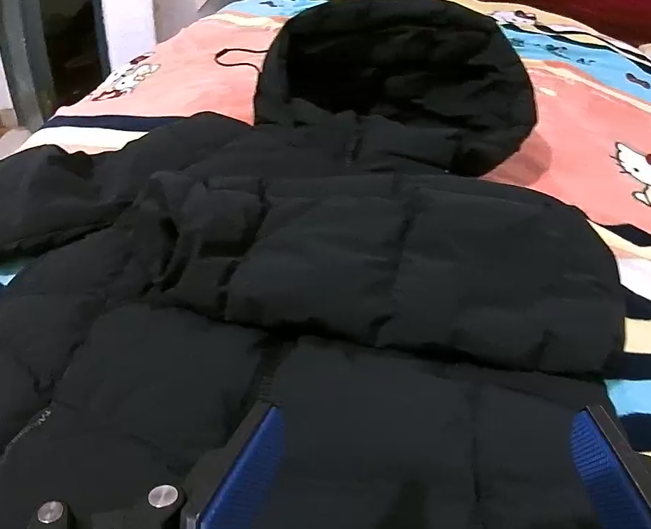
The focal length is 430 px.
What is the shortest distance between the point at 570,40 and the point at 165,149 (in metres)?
1.097

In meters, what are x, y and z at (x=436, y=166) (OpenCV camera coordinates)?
(0.111, -0.102, 0.425)

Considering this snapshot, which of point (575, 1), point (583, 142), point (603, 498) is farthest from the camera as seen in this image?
point (575, 1)

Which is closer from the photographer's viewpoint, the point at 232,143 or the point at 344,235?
the point at 344,235

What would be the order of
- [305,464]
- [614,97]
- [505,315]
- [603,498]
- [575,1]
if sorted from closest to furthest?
[603,498] → [305,464] → [505,315] → [614,97] → [575,1]

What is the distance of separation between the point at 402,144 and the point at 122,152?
303 millimetres

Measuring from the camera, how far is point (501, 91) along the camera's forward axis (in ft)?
1.487

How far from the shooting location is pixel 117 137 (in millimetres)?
527

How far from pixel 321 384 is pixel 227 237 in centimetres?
12.2

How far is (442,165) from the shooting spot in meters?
0.425

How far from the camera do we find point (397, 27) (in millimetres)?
441

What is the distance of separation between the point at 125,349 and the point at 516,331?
248 mm

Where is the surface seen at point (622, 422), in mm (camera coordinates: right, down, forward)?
(210, 115, 243)

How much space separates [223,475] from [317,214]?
24.9cm

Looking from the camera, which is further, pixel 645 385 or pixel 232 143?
pixel 232 143

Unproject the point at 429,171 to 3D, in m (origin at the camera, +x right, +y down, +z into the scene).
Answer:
(0.101, -0.094, 0.417)

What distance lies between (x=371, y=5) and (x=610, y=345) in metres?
0.423

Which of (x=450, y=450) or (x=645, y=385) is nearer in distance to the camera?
(x=450, y=450)

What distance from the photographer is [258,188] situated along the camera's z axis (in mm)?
356

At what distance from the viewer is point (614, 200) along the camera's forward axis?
47.0 cm

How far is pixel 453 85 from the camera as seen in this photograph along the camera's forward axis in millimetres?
482

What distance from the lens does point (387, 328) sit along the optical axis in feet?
0.865

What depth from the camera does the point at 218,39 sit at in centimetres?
83.0
